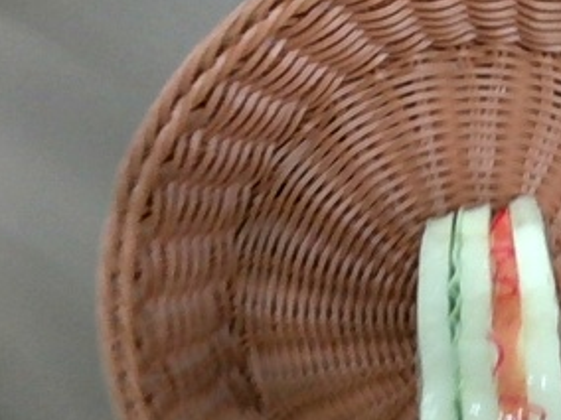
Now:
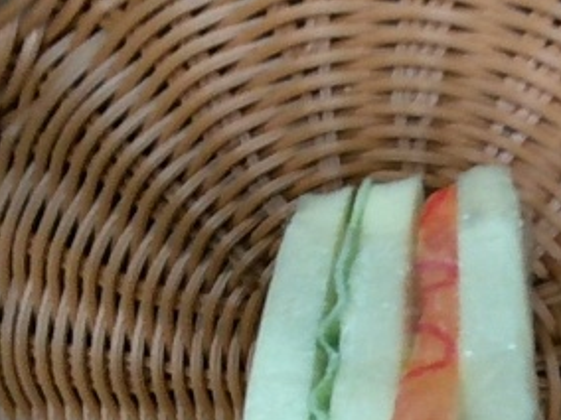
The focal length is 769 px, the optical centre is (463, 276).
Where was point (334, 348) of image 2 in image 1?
[458, 292]
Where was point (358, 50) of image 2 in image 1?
[449, 140]
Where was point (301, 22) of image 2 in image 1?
[417, 128]
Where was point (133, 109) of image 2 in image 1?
[327, 182]
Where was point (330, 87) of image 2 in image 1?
[436, 161]
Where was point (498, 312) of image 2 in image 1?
[536, 268]
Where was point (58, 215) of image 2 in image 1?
[287, 243]
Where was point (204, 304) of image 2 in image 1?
[372, 284]
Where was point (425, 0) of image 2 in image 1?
[482, 112]
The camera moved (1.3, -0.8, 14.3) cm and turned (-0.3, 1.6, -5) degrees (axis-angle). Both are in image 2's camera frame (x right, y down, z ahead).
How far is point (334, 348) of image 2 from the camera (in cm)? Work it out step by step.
In image 1: (458, 292)
Lens distortion: small
Corrected for the turn = (458, 292) rotated by (0.3, -1.6, 5) degrees = (435, 287)
Parallax in x = 435 − 334 = 101 px
Pixels from centre = 435 − 463 = -28 px
Depth = (focal length × move right − pixels from centre × move ahead) ÷ parallax = (769 × 1.3 − (-28) × 14.3) ÷ 101 = (999.7 − (-400.4)) ÷ 101 = 1400.1 ÷ 101 = 13.9 cm
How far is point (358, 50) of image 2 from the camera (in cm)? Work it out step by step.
In image 1: (449, 140)
Lens distortion: small
Corrected for the turn = (449, 140) rotated by (0.3, -1.6, 5) degrees = (440, 134)
Parallax in y = 134 − 50 = 84 px
Pixels from centre = 134 − 276 = -142 px
Depth = (focal length × move down − pixels from centre × move ahead) ÷ parallax = (769 × (-0.8) − (-142) × 14.3) ÷ 84 = (-615.2 − (-2030.6)) ÷ 84 = 1415.4 ÷ 84 = 16.9 cm
